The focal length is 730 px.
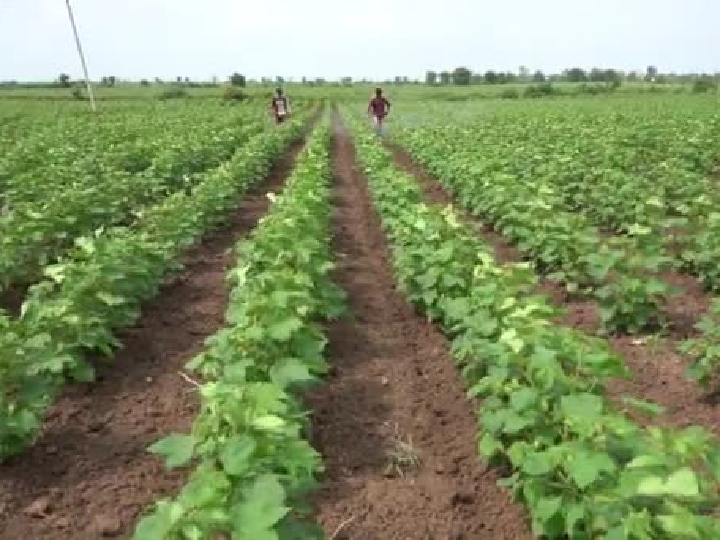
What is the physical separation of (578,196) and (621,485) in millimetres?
8187

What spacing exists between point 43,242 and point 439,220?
13.6 ft

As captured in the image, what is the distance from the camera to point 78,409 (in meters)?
4.92

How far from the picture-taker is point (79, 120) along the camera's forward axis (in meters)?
28.2

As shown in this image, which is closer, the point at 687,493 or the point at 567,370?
the point at 687,493

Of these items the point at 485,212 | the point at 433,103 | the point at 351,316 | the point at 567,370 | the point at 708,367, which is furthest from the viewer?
the point at 433,103

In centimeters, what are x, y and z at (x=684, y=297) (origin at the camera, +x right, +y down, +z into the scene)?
(302, 26, 680)

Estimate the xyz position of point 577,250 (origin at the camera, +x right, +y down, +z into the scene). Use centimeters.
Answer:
(196, -18, 662)

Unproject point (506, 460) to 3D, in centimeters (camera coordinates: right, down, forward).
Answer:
(81, 105, 406)

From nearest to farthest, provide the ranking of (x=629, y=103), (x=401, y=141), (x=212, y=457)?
(x=212, y=457)
(x=401, y=141)
(x=629, y=103)

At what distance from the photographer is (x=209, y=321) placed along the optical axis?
669cm

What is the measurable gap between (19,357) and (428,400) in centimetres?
259

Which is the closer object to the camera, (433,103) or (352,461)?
(352,461)

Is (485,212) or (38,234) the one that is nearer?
(38,234)

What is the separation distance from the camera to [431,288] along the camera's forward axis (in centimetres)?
617

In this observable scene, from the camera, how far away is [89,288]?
5307 millimetres

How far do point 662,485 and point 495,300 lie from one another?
227 cm

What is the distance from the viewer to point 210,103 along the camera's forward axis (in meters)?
48.3

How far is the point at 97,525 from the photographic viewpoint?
3.73m

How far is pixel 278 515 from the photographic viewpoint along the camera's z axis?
243 cm

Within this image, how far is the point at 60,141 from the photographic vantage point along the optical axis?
1808cm

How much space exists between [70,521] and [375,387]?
2.24 metres

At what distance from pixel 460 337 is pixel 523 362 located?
116cm
